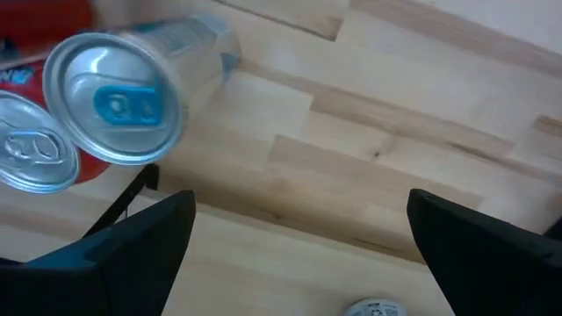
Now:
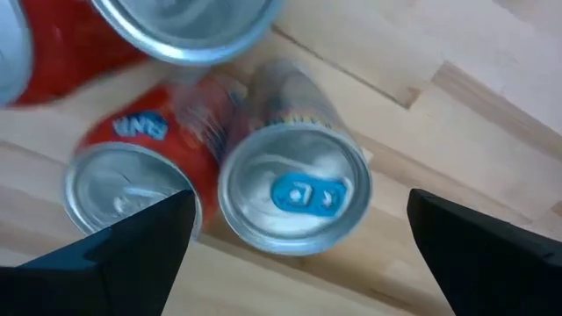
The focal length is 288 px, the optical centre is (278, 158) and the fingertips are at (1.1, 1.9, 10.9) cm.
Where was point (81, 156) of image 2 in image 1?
out of view
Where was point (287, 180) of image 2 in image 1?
[103, 94]
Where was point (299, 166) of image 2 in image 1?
[110, 80]
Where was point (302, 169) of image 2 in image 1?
[114, 83]
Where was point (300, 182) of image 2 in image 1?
[115, 94]
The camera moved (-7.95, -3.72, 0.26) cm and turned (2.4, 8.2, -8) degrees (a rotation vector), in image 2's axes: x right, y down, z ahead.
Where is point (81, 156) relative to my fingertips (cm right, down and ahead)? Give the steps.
Match in image 1: out of view, so can't triangulate
Depth ≈ 10.2 cm
Right of the camera = (x - centre x) · depth / focal length = (81 - 278) · 10.2 / 288 = -7.0 cm
Down from the camera = (y - centre y) · depth / focal length = (156 - 158) · 10.2 / 288 = -0.1 cm
Offset = (right, down, depth) - fingertips = (-7.0, -0.1, 10.2) - (1.1, 1.9, 10.9) = (-8.1, -2.0, -0.7) cm
Is that point where the fingertips would close? no
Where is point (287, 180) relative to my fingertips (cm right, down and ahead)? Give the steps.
Match in image 1: (103, 94)
Lens distortion: small
Without the rotation = (103, 94) rotated by (-2.4, -8.2, 8) degrees = (55, 72)
Parallax in x = 55 - 287 = -232 px
Pixels from centre = 55 - 278 = -223 px
Depth = (focal length · move right - pixels from centre · move ahead) / parallax = (288 · (-7.95) - (-223) · 0.26) / (-232) = (-2289.6 - (-57.98)) / (-232) = -2231.62 / (-232) = 9.6 cm
Right of the camera = (x - centre x) · depth / focal length = (287 - 278) · 9.6 / 288 = 0.3 cm
Down from the camera = (y - centre y) · depth / focal length = (180 - 158) · 9.6 / 288 = 0.7 cm
Offset = (right, down, depth) - fingertips = (0.3, 0.7, 9.6) - (1.1, 1.9, 10.9) = (-0.8, -1.2, -1.3) cm
Is that point where the fingertips would close? maybe
